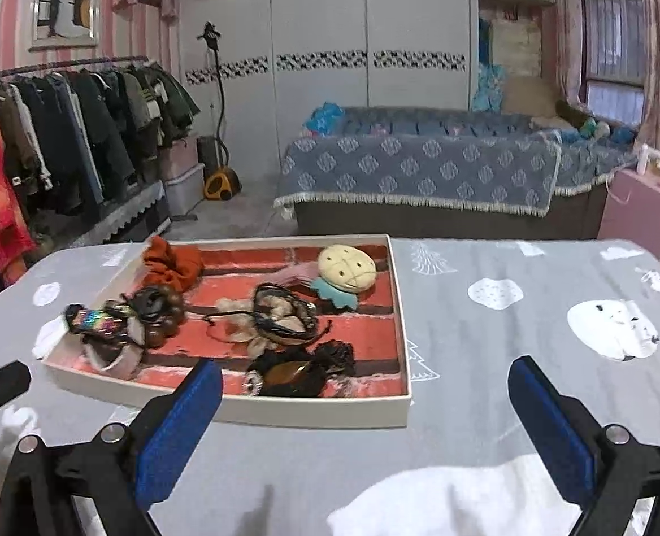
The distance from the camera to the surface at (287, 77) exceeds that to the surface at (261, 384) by 2850 millimetres.
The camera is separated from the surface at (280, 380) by 254 millimetres.
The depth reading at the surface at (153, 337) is 308 millimetres.
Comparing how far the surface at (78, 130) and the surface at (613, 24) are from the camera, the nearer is the surface at (78, 130).
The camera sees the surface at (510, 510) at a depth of 149 millimetres.
